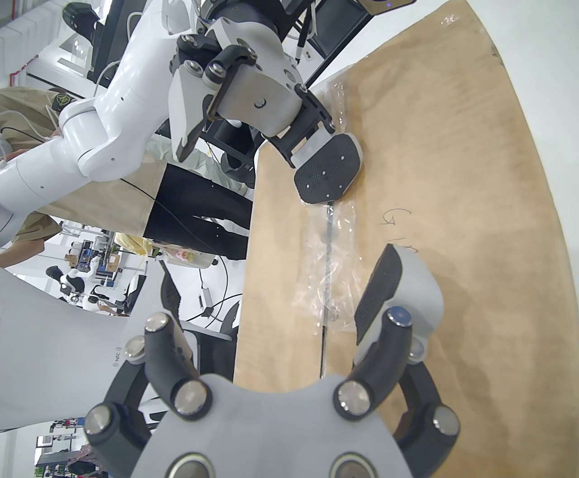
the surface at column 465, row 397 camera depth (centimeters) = 9
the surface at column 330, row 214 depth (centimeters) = 18
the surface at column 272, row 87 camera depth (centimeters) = 15
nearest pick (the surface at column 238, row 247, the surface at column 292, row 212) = surface at column 292, row 212
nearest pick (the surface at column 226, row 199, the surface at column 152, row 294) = surface at column 152, row 294
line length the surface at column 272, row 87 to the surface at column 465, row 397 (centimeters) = 20
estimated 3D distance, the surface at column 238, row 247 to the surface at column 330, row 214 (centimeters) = 94
